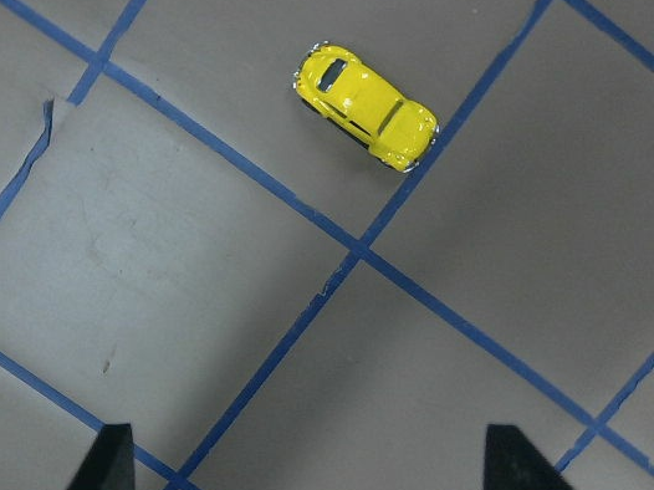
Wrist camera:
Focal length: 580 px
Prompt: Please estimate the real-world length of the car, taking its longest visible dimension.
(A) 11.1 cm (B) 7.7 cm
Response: A

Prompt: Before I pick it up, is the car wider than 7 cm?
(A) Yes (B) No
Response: B

